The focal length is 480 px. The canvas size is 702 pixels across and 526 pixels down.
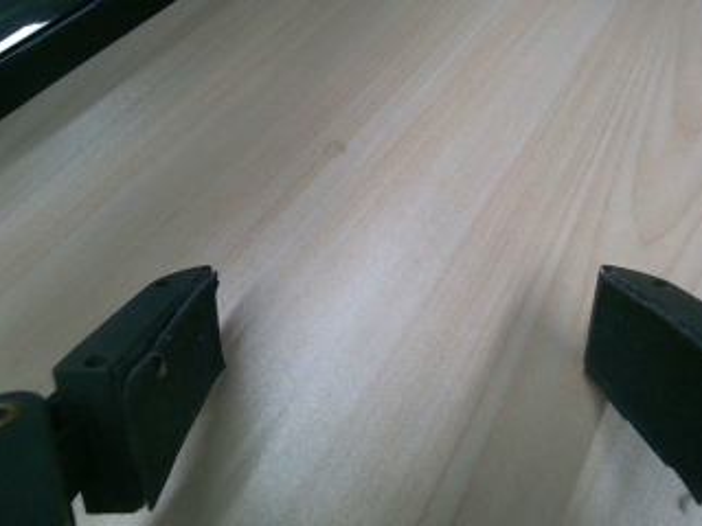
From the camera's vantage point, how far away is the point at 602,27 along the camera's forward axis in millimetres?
156

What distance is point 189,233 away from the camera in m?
0.118

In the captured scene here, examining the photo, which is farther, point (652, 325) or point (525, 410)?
point (525, 410)

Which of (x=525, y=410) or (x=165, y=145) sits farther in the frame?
(x=165, y=145)

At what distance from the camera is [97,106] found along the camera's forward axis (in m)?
0.138

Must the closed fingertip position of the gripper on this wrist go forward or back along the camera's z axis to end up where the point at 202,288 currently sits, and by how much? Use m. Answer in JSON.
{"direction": "back", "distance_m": 0.030}

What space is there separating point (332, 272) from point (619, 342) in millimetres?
60

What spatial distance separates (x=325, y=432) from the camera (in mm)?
95

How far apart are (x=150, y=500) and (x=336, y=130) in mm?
101

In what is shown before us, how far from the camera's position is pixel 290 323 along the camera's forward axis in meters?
0.106

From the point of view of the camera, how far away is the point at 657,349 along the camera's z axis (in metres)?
0.071

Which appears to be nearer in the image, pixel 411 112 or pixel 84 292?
pixel 84 292

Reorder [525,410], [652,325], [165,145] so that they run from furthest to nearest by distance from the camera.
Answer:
[165,145]
[525,410]
[652,325]

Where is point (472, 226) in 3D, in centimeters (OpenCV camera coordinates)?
(3.0, -0.9, 11.8)

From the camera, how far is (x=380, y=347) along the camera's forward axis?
103mm

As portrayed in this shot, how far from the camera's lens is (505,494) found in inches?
3.49

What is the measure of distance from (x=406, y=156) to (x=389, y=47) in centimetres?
4.6

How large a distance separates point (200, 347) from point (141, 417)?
19 mm

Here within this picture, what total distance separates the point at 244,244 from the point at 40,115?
0.077 meters

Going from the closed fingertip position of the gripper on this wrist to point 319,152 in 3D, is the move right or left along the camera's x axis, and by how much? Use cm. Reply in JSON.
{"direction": "left", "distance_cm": 2.1}

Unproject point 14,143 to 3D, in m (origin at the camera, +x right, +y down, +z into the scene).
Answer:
(-0.093, -0.033, 0.132)

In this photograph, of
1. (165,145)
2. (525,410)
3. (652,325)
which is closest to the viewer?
(652,325)

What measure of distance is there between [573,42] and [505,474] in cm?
13.5

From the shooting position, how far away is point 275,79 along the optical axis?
0.144 m

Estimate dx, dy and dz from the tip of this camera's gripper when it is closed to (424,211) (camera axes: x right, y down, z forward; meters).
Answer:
(0.007, -0.019, 0.008)

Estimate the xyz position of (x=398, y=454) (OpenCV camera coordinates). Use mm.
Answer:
(9, 37, 92)

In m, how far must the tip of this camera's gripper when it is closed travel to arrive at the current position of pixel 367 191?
0.028
